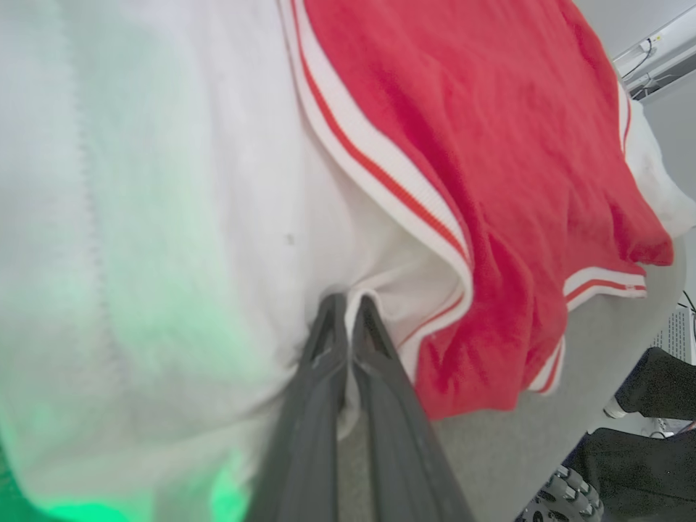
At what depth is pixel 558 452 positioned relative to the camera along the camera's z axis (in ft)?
0.522

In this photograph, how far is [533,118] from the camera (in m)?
0.165

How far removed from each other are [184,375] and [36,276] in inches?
1.25

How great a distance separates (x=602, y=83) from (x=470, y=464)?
279mm

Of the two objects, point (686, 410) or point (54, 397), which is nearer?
point (54, 397)

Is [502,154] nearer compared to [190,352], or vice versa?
[190,352]

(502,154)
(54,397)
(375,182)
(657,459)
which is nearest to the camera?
(54,397)

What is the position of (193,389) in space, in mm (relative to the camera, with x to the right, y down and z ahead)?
(-31, 26, 73)

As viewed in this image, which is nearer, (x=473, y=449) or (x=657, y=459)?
(x=473, y=449)

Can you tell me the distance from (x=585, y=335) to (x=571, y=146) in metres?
0.098

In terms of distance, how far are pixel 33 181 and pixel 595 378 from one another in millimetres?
238

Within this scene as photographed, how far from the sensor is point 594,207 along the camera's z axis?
0.178 metres

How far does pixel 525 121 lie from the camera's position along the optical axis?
160 mm

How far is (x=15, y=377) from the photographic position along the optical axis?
0.195ft

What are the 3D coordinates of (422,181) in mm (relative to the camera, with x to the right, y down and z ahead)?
(22, -23, 106)

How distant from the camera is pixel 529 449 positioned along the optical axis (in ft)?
0.483

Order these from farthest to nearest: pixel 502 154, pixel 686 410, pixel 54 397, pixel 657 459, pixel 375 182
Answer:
pixel 686 410
pixel 657 459
pixel 502 154
pixel 375 182
pixel 54 397

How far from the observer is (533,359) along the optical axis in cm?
13.9

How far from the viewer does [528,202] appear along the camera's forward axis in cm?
14.4

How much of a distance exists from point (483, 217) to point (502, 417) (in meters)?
0.079

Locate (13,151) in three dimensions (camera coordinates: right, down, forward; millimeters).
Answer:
(-58, -19, 60)

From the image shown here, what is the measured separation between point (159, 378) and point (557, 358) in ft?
0.488

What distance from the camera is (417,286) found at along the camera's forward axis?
10.7 cm
